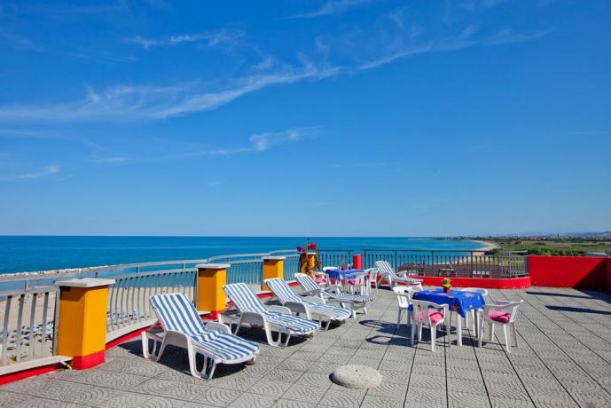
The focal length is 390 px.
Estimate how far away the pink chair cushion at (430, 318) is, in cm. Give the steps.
Endpoints: (417, 315), (444, 318)
Physical size ≈ 41.5 cm
Apparent size = √((444 − 417)² + (318 − 315)²) = 27 px
Depth = focal length × physical size ÷ apparent size = 390 × 41.5 ÷ 27 = 599.4 cm
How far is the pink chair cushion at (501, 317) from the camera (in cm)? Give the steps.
Endpoints: (488, 314), (510, 318)
Physical size ≈ 35.0 cm
Apparent size = √((510 − 488)² + (318 − 314)²) = 22 px
Depth = focal length × physical size ÷ apparent size = 390 × 35.0 ÷ 22 = 620.5 cm
